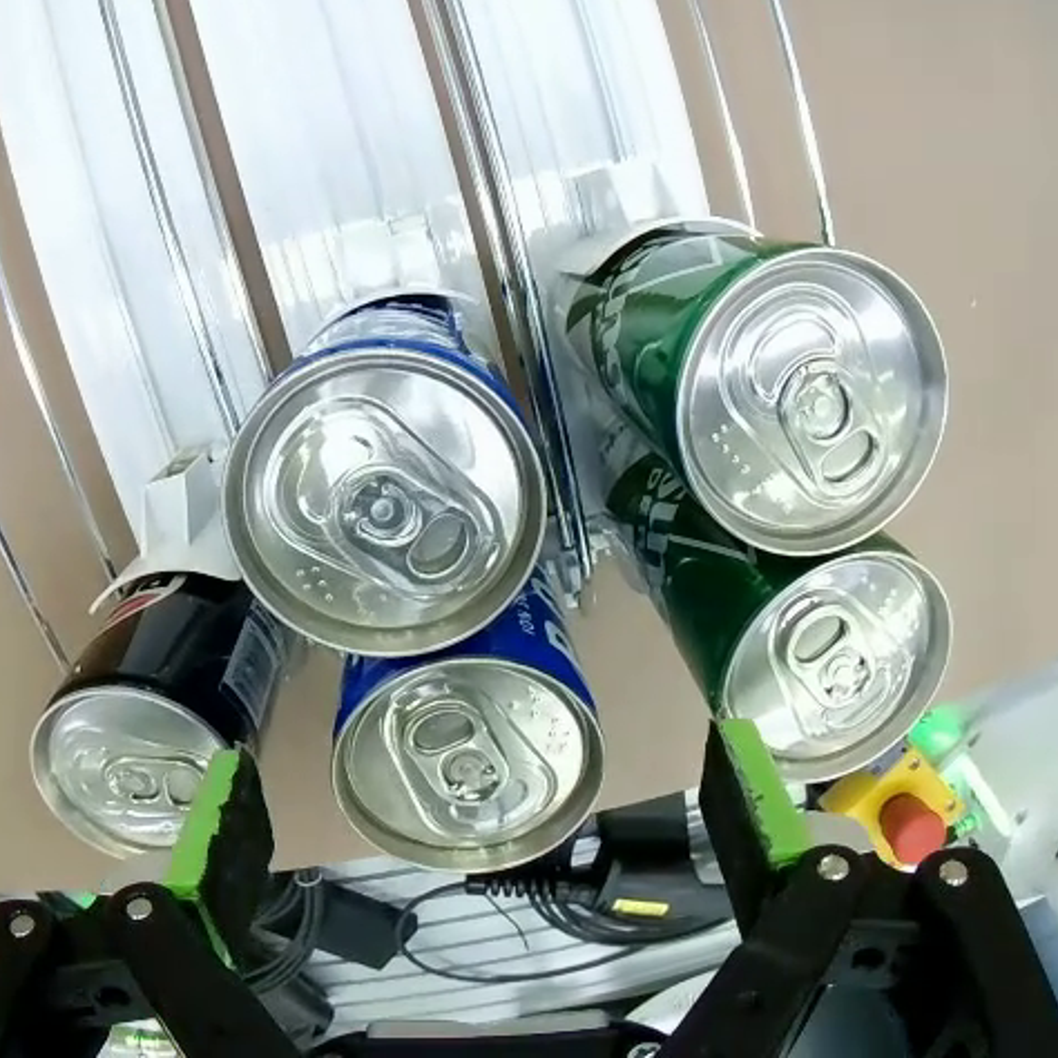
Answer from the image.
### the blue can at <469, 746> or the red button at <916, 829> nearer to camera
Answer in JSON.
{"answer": "blue can"}

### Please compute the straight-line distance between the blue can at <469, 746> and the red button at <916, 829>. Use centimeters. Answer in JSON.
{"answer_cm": 41.6}

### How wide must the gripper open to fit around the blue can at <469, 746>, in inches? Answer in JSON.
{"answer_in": 2.1}

